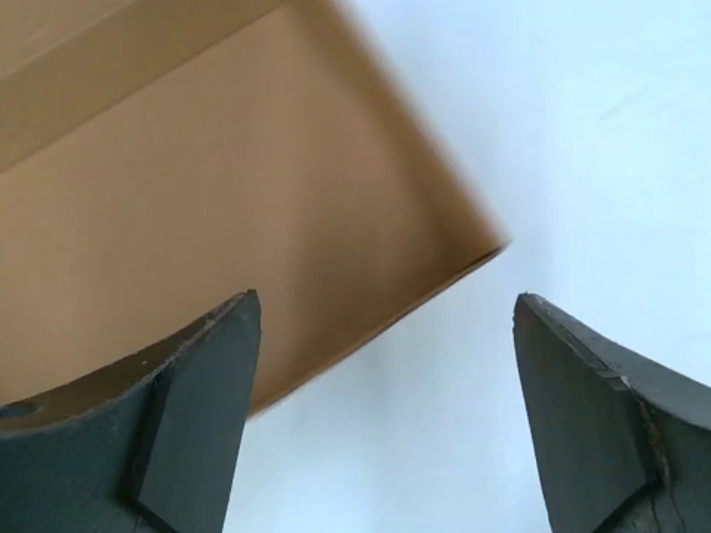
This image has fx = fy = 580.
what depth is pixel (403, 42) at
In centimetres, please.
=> 32.1 cm.
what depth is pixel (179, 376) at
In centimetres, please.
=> 9.8 cm.
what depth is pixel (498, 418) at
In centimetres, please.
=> 30.1 cm.
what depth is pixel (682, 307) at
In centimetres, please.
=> 30.2 cm.
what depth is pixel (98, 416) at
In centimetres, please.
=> 7.6 cm.
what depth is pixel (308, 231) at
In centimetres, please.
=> 31.3 cm.
